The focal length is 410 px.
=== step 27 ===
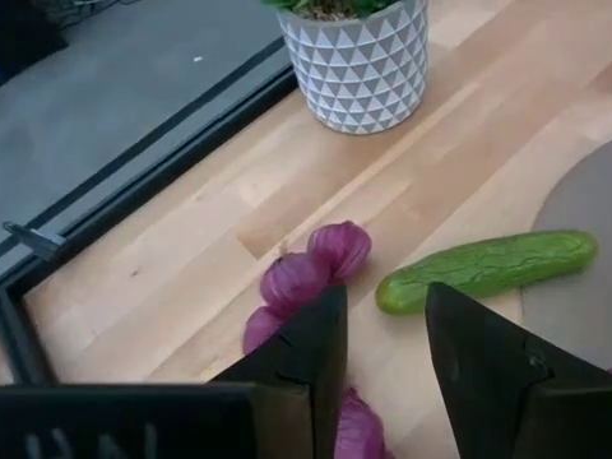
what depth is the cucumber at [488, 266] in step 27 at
29.7 centimetres
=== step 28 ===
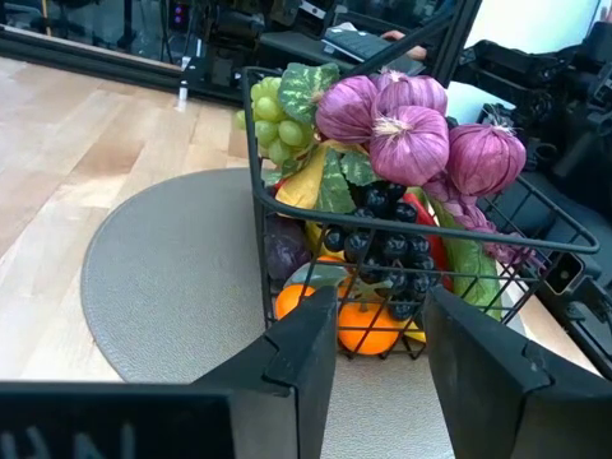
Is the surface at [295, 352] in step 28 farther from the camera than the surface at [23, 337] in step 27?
No
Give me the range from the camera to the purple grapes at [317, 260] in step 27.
31.5 centimetres
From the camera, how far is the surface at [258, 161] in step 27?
44.7 centimetres
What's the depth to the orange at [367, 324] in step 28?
28.8 centimetres
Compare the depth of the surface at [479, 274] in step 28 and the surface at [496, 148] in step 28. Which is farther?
The surface at [479, 274] in step 28
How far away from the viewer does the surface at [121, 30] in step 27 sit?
240.7 centimetres
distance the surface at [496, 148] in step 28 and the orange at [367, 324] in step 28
14.5 centimetres
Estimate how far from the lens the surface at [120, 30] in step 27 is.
241.7 centimetres
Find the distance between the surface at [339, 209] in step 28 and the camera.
30.7 centimetres
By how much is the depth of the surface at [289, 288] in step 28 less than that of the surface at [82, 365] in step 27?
8.0 centimetres
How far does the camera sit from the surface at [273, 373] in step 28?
6.1 centimetres
